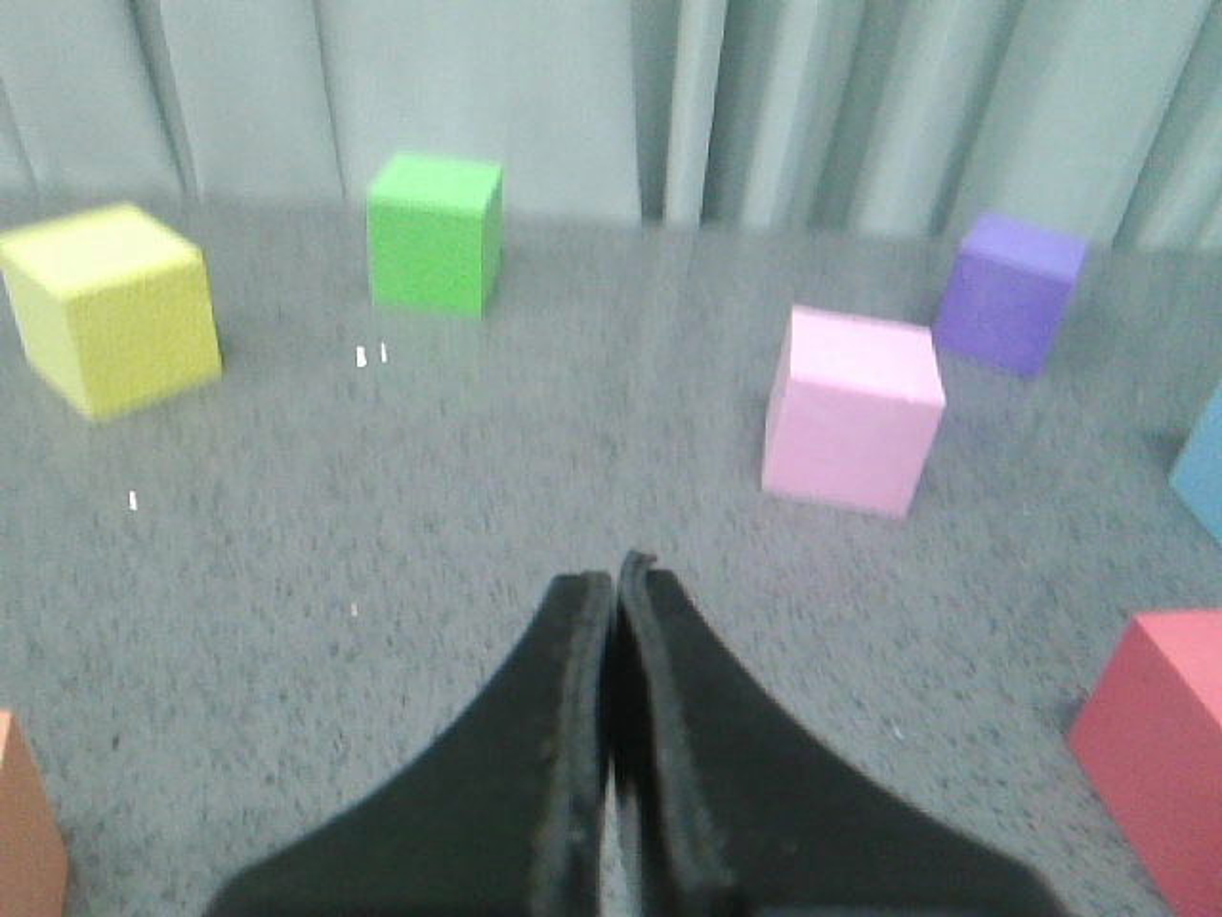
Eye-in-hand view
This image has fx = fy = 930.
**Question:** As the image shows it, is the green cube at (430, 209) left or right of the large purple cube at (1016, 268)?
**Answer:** Left

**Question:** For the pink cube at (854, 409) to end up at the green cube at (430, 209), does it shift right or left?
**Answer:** Left

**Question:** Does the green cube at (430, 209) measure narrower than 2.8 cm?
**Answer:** Nope

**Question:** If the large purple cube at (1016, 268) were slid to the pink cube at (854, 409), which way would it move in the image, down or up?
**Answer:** Down

